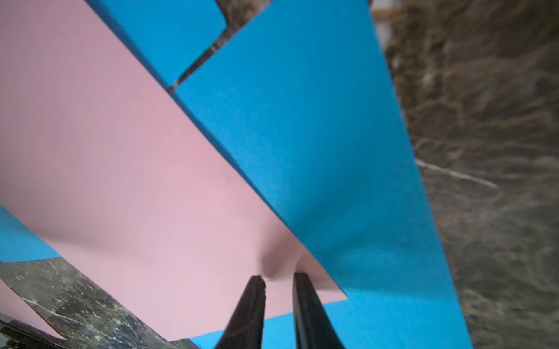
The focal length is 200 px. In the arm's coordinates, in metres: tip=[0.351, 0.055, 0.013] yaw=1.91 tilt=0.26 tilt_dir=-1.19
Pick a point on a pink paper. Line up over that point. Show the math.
Pink paper: at (117, 182)
Spot straight below the gripper: (280, 280)
Error right in the image ≈ -0.076 m
Error up in the image ≈ 0.044 m
Image right, in the arm's axes = (cos(yaw), sin(yaw)) = (cos(1.91), sin(1.91)) = (-0.333, 0.943)
Image up, in the arm's axes = (-sin(yaw), cos(yaw)) = (-0.943, -0.333)
Move = error right * image right + error up * image up = -0.076 * (-0.333, 0.943) + 0.044 * (-0.943, -0.333) = (-0.016, -0.086) m
Target = tip + move = (0.351, 0.055) + (-0.016, -0.086) = (0.335, -0.031) m
Distance to move = sqrt((-0.016)^2 + (-0.086)^2) = 0.087 m
Lined up already (within 0.02 m)? 0.087 >= 0.02, so no
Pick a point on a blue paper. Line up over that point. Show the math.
Blue paper: at (167, 30)
Spot straight below the gripper: (280, 280)
Error right in the image ≈ -0.035 m
Error up in the image ≈ 0.097 m
Image right, in the arm's axes = (cos(yaw), sin(yaw)) = (cos(1.91), sin(1.91)) = (-0.333, 0.943)
Image up, in the arm's axes = (-sin(yaw), cos(yaw)) = (-0.943, -0.333)
Move = error right * image right + error up * image up = -0.035 * (-0.333, 0.943) + 0.097 * (-0.943, -0.333) = (-0.080, -0.065) m
Target = tip + move = (0.351, 0.055) + (-0.080, -0.065) = (0.271, -0.010) m
Distance to move = sqrt((-0.080)^2 + (-0.065)^2) = 0.103 m
Lined up already (within 0.02 m)? 0.103 >= 0.02, so no
